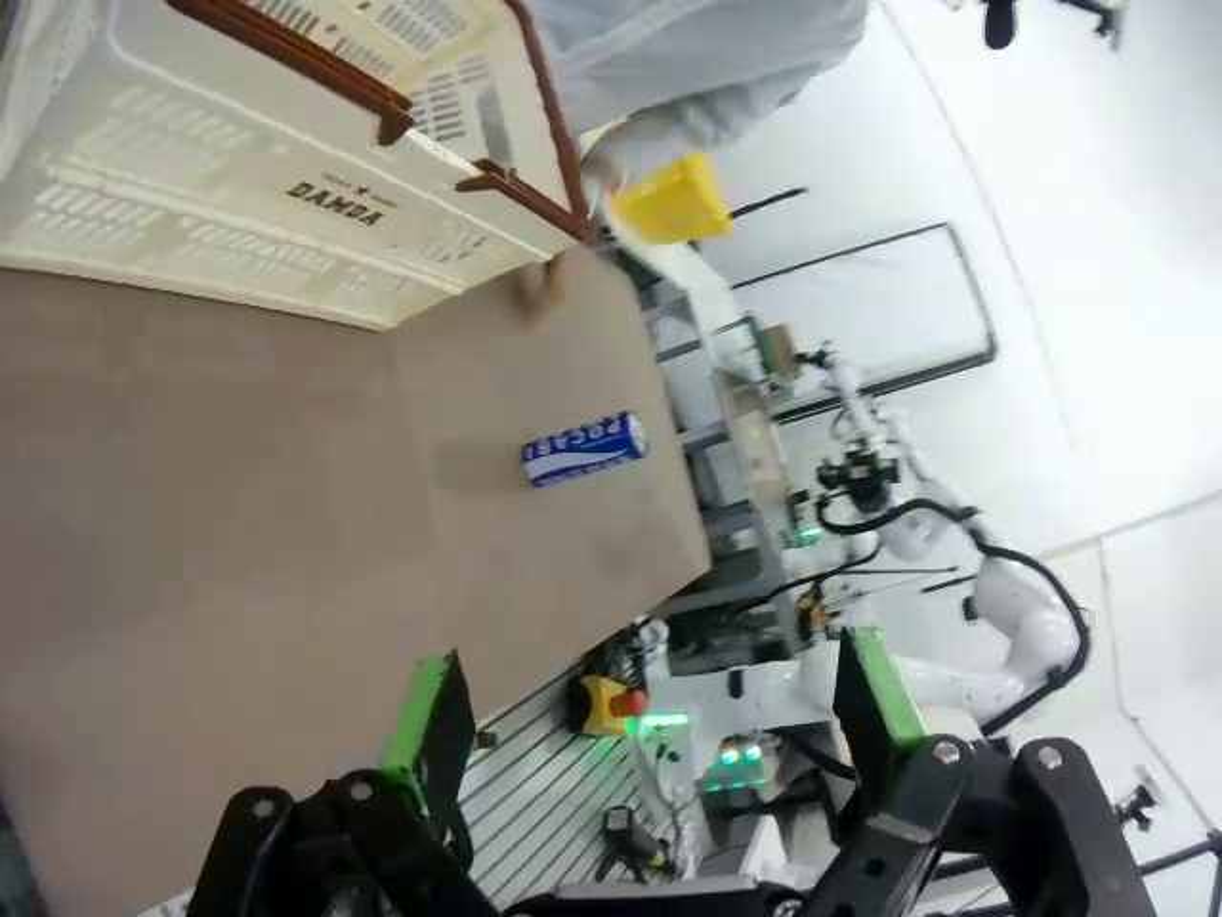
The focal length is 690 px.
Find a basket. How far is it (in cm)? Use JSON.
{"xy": [231, 151], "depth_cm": 26.4}
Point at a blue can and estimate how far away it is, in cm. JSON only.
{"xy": [613, 440], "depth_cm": 70.9}
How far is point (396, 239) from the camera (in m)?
0.414
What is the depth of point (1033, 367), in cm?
393.5
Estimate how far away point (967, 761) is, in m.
0.094
